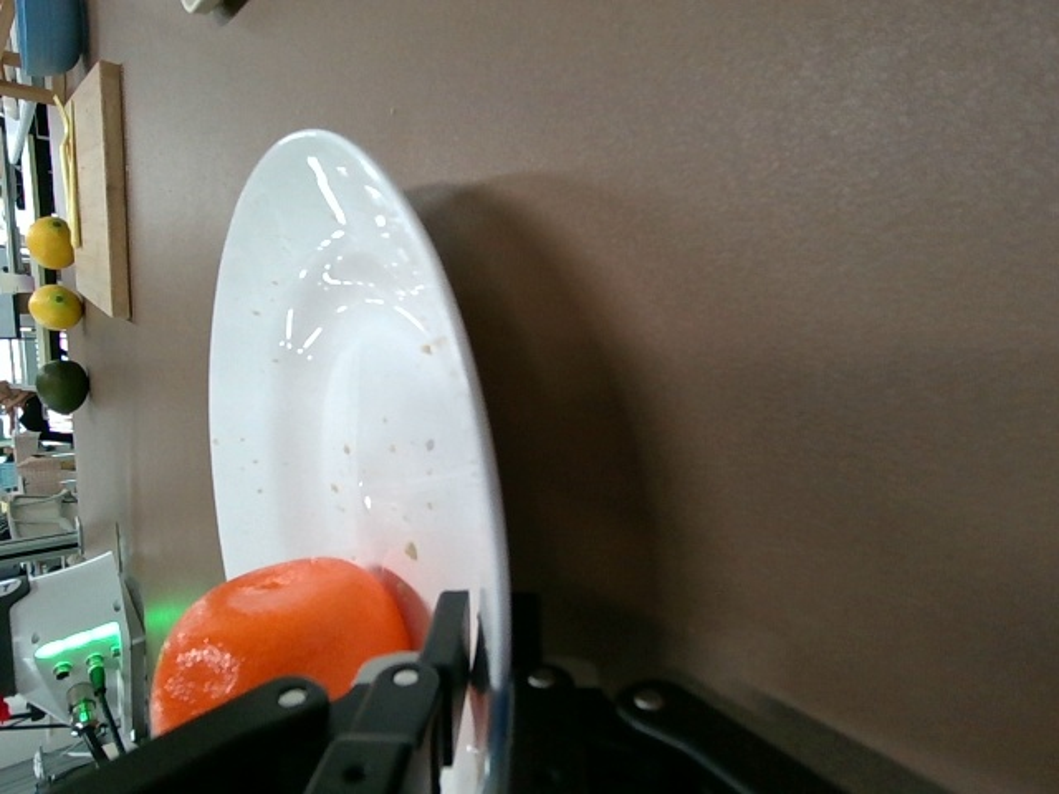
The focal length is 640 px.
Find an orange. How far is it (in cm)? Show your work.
Location: (273, 637)
Edges: (159, 660), (423, 607)
Apparent size = sqrt((423 - 159)^2 + (660 - 607)^2) = 269 px
Physical size: about 7.3 cm
Depth = focal length * physical size / apparent size = 640 * 7.3 / 269 = 17.4 cm
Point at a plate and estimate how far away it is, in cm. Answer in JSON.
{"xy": [333, 416], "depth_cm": 24.4}
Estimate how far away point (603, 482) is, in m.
0.149
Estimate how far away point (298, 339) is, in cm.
24.8
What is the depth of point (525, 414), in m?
0.168
